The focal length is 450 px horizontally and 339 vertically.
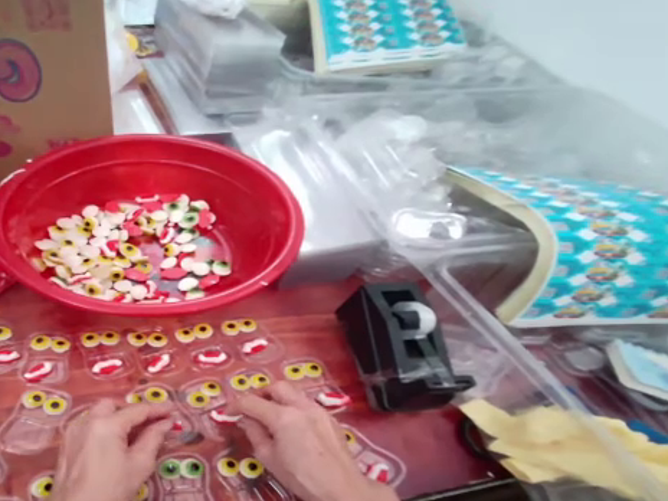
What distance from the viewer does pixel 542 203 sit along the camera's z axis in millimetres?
545

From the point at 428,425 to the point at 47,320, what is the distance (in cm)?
40.6

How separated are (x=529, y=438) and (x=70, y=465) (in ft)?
1.262

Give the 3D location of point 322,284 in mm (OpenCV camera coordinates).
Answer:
(-12, 51, 558)

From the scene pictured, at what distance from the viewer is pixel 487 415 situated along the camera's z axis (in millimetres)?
463

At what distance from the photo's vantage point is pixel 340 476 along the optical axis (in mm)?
296

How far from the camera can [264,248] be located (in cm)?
51.1

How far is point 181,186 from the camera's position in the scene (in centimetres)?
57.8

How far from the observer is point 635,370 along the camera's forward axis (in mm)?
542

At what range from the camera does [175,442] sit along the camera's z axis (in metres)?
0.340

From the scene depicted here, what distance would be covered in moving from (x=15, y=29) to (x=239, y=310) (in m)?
0.426

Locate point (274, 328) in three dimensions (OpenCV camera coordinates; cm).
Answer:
(-5.7, 10.5, 48.4)

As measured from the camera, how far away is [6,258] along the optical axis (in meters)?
0.356

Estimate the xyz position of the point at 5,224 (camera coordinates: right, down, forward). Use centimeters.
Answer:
(-30.3, -4.5, 37.9)

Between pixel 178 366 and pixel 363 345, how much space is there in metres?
0.183

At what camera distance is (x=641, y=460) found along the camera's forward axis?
406 millimetres

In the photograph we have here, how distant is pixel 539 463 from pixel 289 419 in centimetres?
23.2

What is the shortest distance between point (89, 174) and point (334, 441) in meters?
0.453
